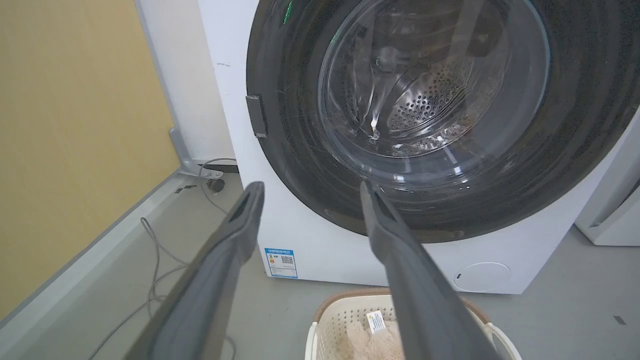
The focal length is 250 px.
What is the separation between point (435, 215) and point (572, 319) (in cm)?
47.1

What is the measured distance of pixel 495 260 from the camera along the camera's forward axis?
18.97 inches

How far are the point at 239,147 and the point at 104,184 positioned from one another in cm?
61.9

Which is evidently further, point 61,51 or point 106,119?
point 106,119

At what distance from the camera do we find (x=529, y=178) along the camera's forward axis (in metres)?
0.341

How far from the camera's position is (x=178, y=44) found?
850 mm

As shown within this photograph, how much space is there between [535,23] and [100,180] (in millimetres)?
1045

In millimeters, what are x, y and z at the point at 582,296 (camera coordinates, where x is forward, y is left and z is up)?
(539, -641, -295)

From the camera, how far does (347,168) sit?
1.382 feet

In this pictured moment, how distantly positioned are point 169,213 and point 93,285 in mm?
315

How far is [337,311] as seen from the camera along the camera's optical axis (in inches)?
17.35

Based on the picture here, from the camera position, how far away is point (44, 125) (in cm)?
57.1

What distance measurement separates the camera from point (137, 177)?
2.778ft

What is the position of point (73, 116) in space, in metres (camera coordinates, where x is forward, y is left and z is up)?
(0.633, 0.660, 0.156)

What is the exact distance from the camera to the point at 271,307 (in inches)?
22.93

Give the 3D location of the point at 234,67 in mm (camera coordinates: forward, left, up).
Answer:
(346, 118, 152)

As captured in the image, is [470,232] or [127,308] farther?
[127,308]

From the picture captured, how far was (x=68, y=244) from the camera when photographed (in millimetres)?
644

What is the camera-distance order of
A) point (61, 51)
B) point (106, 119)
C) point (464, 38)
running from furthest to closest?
1. point (106, 119)
2. point (61, 51)
3. point (464, 38)

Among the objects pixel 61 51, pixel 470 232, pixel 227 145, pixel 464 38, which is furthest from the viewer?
pixel 227 145

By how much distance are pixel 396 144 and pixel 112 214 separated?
88.5cm

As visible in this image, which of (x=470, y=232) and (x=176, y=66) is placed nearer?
(x=470, y=232)

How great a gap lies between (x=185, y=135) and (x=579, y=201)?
1.231 m
